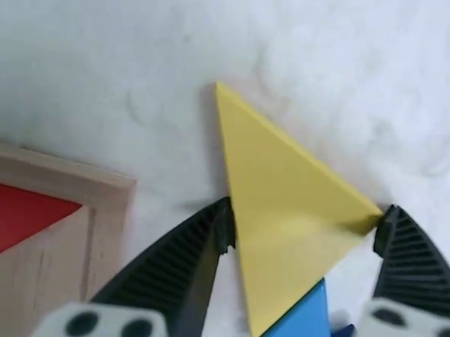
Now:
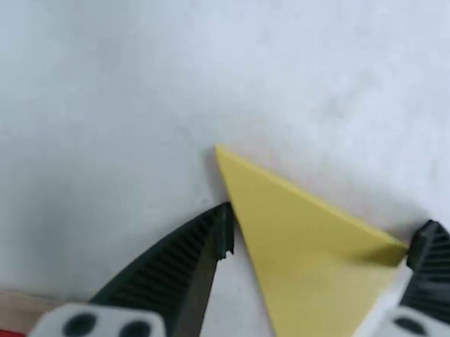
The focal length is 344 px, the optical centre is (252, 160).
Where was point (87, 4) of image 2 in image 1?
out of view
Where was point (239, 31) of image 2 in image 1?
out of view
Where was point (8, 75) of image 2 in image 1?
out of view
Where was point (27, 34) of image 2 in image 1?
out of view
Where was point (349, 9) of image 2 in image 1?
out of view
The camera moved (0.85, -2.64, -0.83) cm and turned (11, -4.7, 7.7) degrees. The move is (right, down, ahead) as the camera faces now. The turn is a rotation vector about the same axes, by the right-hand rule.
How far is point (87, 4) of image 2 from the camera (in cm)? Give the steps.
Match in image 1: out of view, so can't triangulate
Depth ≈ 11.8 cm
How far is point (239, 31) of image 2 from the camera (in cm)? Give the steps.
Match in image 1: out of view, so can't triangulate
Depth ≈ 11.7 cm
